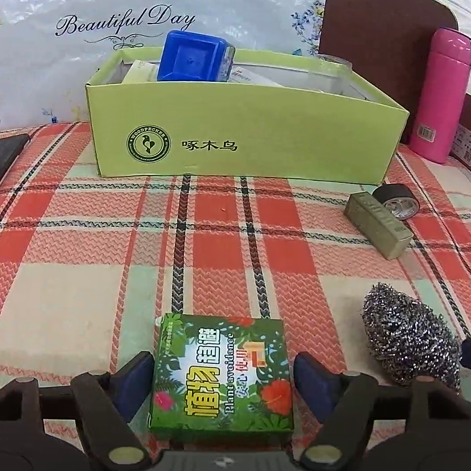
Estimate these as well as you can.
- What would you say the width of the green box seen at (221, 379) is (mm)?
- 58 millimetres.
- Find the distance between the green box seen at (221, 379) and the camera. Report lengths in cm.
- 13.4 centimetres.
